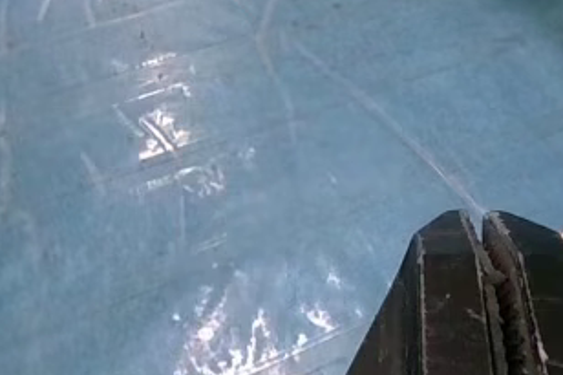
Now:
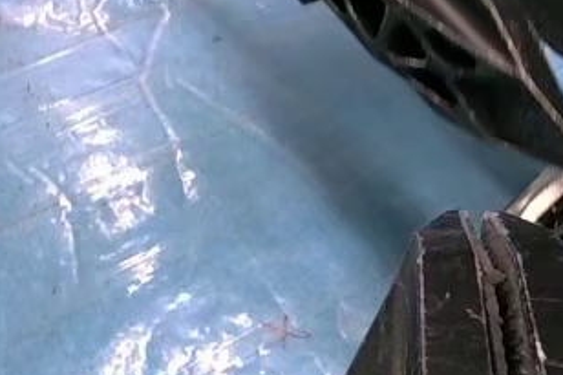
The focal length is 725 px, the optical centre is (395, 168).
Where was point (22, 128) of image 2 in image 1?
[135, 77]
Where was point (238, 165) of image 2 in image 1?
[355, 142]
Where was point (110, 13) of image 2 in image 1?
out of view
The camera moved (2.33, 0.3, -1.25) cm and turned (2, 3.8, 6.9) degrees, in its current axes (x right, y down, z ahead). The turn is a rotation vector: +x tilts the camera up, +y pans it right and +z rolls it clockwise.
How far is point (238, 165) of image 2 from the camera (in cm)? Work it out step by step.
Match in image 1: (355, 142)
Lens distortion: small
Without the rotation = (355, 142) rotated by (-2, -3.8, -6.9) degrees = (305, 175)
Parallax in x = 305 - 238 = 67 px
Pixels from centre = 305 - 395 = -90 px
Depth = (focal length * move right - pixels from centre * move ahead) / parallax = (725 * 2.33 - (-90) * (-1.25)) / 67 = (1689.25 - 112.5) / 67 = 1576.75 / 67 = 23.5 cm
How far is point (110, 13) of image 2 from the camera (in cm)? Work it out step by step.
Match in image 1: out of view, so can't triangulate
Estimated depth: about 29.4 cm
